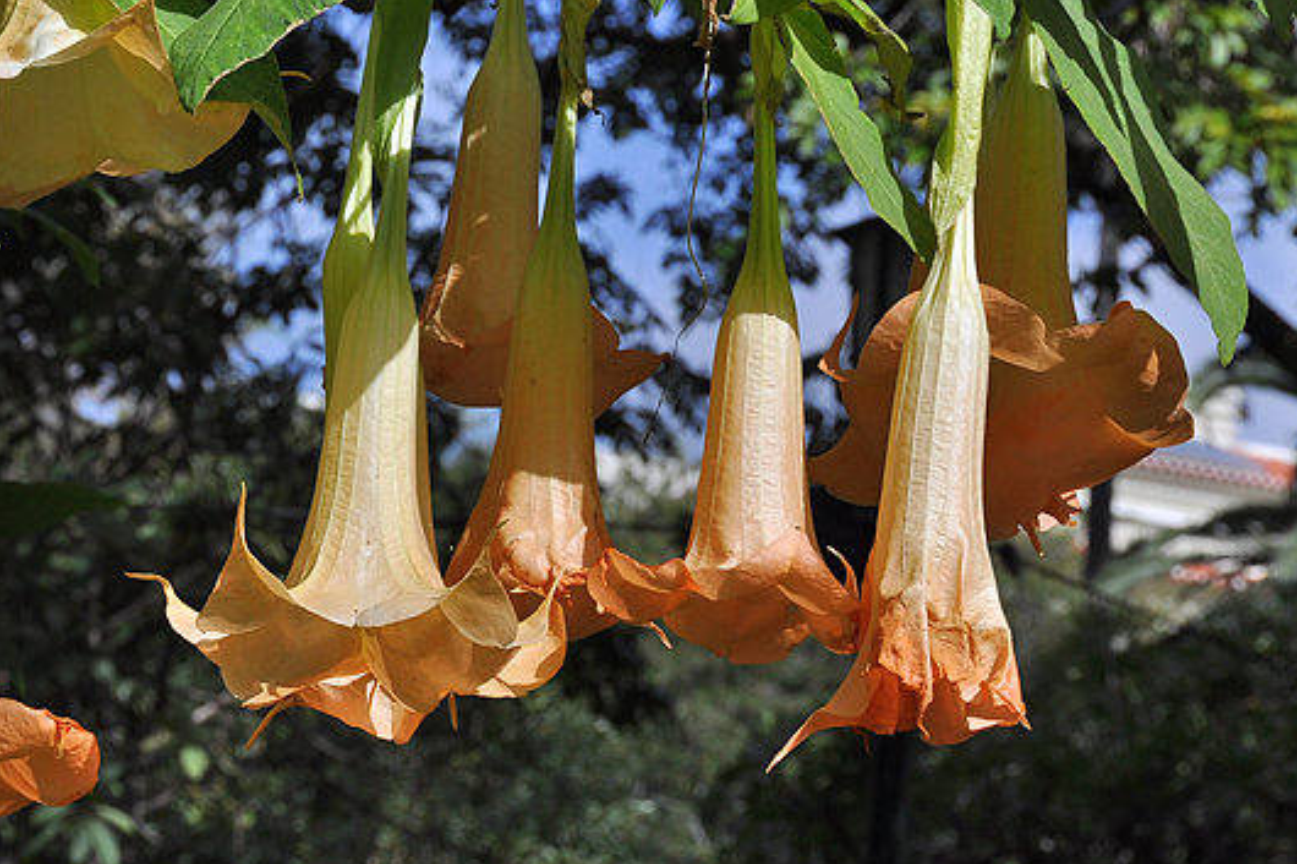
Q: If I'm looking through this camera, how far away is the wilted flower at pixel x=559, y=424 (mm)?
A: 730
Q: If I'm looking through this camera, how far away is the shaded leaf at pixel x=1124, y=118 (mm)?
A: 730
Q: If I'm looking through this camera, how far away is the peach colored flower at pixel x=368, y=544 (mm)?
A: 685
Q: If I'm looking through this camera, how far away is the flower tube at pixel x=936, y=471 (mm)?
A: 681
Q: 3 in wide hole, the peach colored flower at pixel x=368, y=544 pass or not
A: No
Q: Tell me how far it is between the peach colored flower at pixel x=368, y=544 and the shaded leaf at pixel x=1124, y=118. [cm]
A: 30
